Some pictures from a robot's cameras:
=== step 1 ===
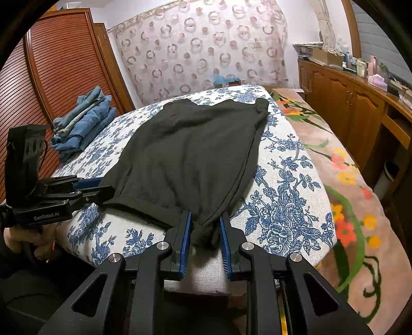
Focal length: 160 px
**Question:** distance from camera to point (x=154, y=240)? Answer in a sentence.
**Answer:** The estimated depth of point (x=154, y=240) from the camera is 0.131m.

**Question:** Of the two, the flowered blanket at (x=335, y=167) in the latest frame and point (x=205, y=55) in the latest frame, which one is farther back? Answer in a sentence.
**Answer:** Of the flowered blanket at (x=335, y=167) in the latest frame and point (x=205, y=55) in the latest frame, the more remote from the camera is point (x=205, y=55) in the latest frame.

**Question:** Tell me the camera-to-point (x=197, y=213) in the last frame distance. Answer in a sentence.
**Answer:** The estimated depth of point (x=197, y=213) in the last frame from the camera is 0.131m.

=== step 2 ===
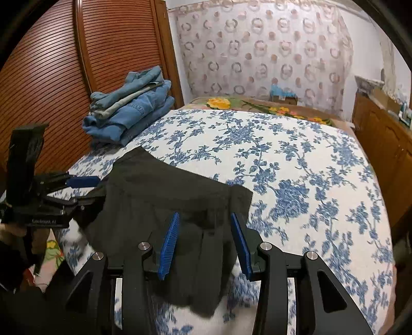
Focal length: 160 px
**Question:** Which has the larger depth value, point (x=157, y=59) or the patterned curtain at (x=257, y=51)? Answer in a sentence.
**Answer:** Between point (x=157, y=59) and the patterned curtain at (x=257, y=51), the object deeper in the scene is the patterned curtain at (x=257, y=51).

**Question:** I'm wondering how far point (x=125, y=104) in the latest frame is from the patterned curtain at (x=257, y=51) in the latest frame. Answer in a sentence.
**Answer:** The estimated distance from point (x=125, y=104) in the latest frame to the patterned curtain at (x=257, y=51) in the latest frame is 1.873m.

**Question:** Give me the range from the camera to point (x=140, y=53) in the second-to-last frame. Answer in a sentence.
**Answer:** Point (x=140, y=53) in the second-to-last frame lies at roughly 1.637m from the camera.

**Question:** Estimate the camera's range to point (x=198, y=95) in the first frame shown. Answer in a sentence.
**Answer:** In camera coordinates, point (x=198, y=95) in the first frame shown has a depth of 0.394m.

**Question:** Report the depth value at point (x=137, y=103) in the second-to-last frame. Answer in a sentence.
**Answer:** The camera is separated from point (x=137, y=103) in the second-to-last frame by 2.208m.

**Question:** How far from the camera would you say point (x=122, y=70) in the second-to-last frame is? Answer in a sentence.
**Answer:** The distance between the lens and point (x=122, y=70) in the second-to-last frame is 1.817m.

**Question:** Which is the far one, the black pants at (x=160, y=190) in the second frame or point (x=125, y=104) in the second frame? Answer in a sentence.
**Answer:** In terms of distance to the camera, between the black pants at (x=160, y=190) in the second frame and point (x=125, y=104) in the second frame the larger belongs to point (x=125, y=104) in the second frame.

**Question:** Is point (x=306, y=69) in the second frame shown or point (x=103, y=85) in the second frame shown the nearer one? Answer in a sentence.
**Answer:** Of point (x=306, y=69) in the second frame shown and point (x=103, y=85) in the second frame shown, the one in front from the camera's view is point (x=103, y=85) in the second frame shown.

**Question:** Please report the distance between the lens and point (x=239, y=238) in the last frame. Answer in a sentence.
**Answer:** Seen from the camera, point (x=239, y=238) in the last frame lies at a depth of 0.091m.

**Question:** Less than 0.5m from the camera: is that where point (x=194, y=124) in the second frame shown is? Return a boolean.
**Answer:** True

